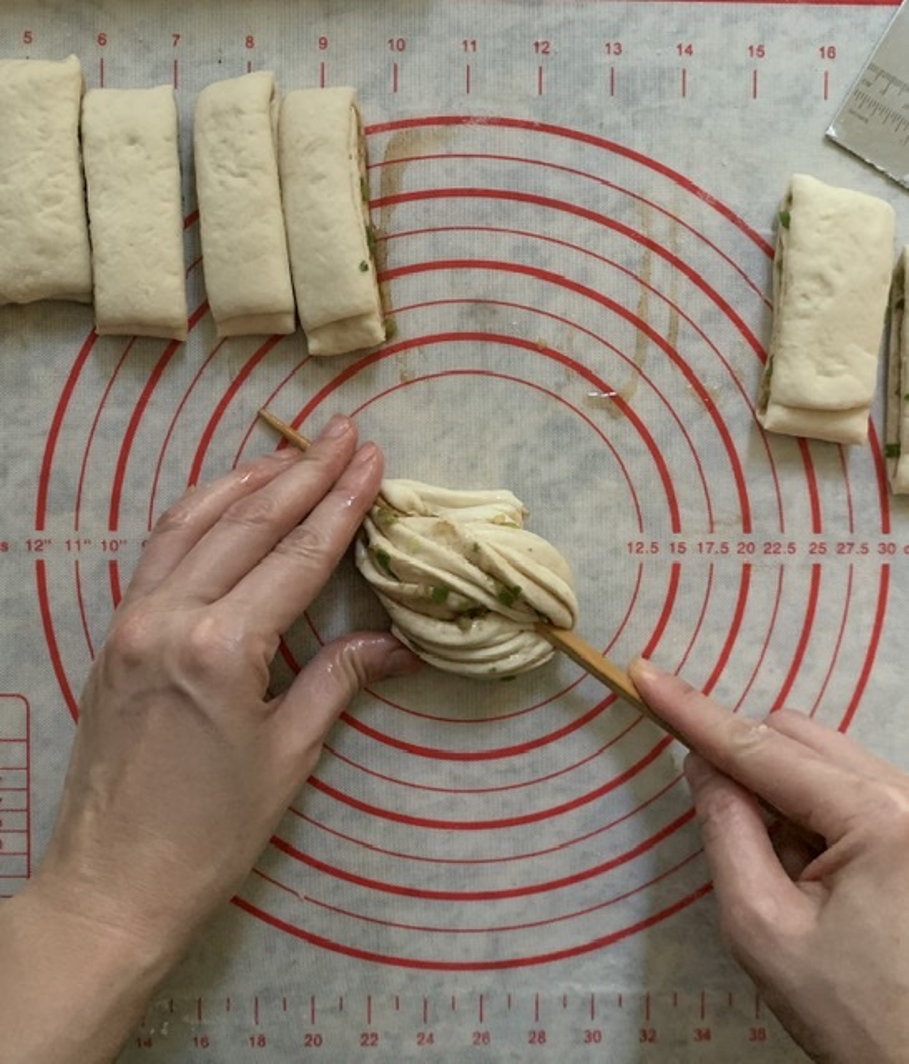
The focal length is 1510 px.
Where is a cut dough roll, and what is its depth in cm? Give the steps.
Location: (828, 311)
Edges: (815, 434), (838, 188)
Span in pixels = √((838 - 815)² + (434 - 188)²) = 247 px
Real span ≈ 8.5 cm
Depth = focal length × real span / span in pixels = 1510 × 8.5 / 247 = 52.0 cm
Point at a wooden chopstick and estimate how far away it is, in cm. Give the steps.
Location: (584, 657)
Edges: (265, 408), (823, 847)
Span in pixels = √((823 - 265)² + (847 - 408)²) = 710 px
Real span ≈ 24.3 cm
Depth = focal length × real span / span in pixels = 1510 × 24.3 / 710 = 51.7 cm
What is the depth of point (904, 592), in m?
0.536
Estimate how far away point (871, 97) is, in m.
0.531
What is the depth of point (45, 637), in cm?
53.8
